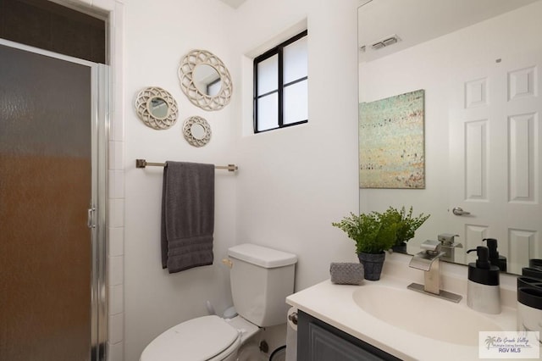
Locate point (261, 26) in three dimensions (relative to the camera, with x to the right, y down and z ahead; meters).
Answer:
(-0.06, -1.02, 1.68)

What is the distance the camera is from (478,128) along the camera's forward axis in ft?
2.86

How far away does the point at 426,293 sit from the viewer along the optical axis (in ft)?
2.96

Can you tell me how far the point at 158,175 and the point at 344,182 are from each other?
1104mm

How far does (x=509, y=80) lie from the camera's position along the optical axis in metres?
0.81

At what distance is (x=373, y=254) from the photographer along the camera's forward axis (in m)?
1.00

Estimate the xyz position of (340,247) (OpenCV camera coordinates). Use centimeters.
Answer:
(34, 33, 123)

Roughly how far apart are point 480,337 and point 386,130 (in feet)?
2.52

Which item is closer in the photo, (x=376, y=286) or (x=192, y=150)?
(x=376, y=286)

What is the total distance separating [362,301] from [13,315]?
1568mm

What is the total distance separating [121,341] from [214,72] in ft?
5.78

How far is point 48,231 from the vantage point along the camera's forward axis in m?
1.27

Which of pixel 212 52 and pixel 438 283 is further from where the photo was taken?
pixel 212 52

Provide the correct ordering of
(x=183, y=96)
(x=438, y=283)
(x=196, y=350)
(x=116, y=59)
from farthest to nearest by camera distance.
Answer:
(x=183, y=96), (x=116, y=59), (x=196, y=350), (x=438, y=283)

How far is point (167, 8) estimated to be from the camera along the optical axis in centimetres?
159

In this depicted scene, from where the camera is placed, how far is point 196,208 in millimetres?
1628

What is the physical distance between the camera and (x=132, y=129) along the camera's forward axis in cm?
146

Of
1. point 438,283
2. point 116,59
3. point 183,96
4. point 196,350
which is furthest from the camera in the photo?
point 183,96

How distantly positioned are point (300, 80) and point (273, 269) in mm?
1157

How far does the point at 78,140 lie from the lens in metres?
1.35

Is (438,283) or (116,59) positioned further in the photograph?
(116,59)

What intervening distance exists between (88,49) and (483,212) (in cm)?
234

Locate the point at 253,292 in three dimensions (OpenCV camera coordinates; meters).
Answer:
(-0.10, 0.62, 1.41)
